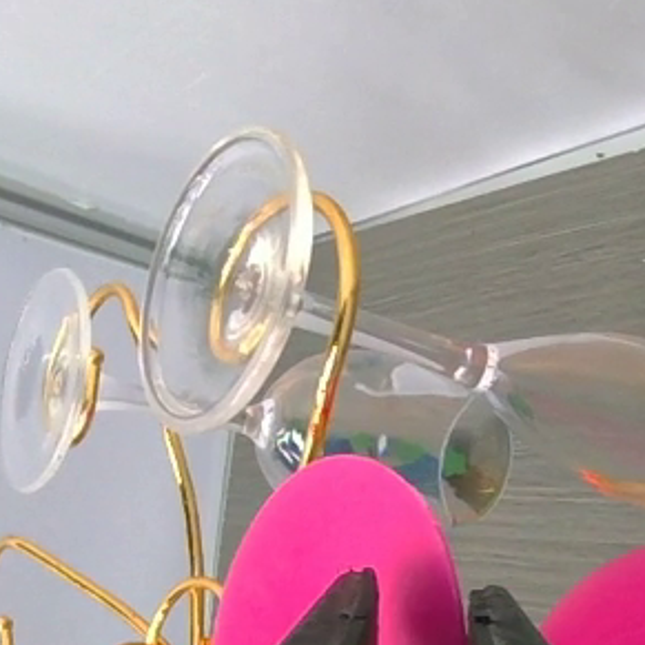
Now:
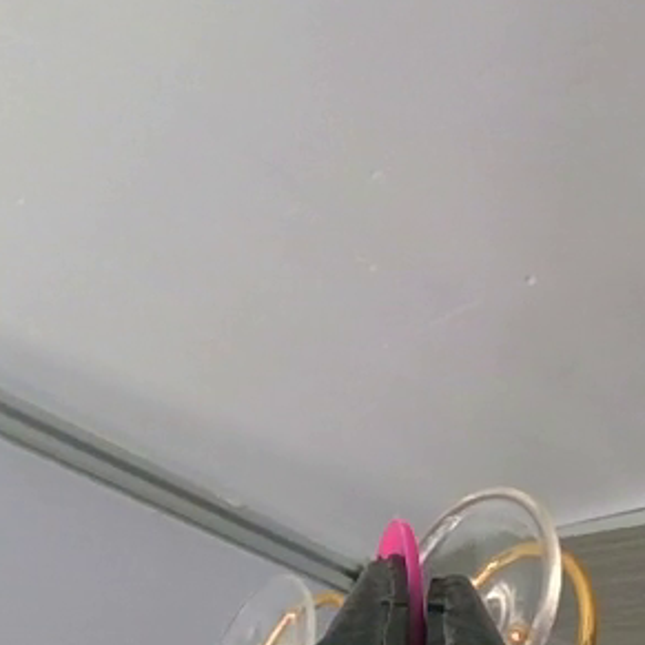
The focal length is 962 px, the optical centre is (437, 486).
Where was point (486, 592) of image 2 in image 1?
[246, 259]
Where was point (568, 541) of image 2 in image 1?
[444, 212]
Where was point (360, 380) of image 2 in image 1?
[179, 41]
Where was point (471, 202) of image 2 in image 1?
out of view
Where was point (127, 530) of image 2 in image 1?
out of view
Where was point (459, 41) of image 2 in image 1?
out of view
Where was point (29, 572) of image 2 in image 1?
out of view
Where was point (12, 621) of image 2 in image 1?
out of view
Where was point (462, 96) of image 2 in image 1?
out of view
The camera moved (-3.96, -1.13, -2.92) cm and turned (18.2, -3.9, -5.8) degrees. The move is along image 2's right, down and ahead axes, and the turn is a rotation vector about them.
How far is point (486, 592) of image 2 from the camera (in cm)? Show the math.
Same point in image 1: (246, 259)
Lens distortion: small
Without the rotation = (246, 259) rotated by (-18.2, 3.9, 5.8) degrees = (325, 555)
Shift in x = 325 − 486 = -161 px
Pixels from centre = 325 − 437 = -112 px
Depth = (focal length × move right − pixels from centre × move ahead) / shift = (962 × (-3.96) − (-112) × (-2.92)) / (-161) = (-3809.52 − 327.04) / (-161) = -4136.56 / (-161) = 25.7 cm
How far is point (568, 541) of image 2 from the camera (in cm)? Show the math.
Same point in image 1: (444, 212)
Lens distortion: small
Without the rotation = (444, 212) rotated by (-18.2, 3.9, 5.8) degrees = (520, 529)
Shift in x = 520 − 568 = -48 px
Pixels from centre = 520 − 437 = 83 px
Depth = (focal length × move right − pixels from centre × move ahead) / shift = (962 × (-3.96) − 83 × (-2.92)) / (-48) = (-3809.52 − (-242.36)) / (-48) = -3567.16 / (-48) = 74.3 cm
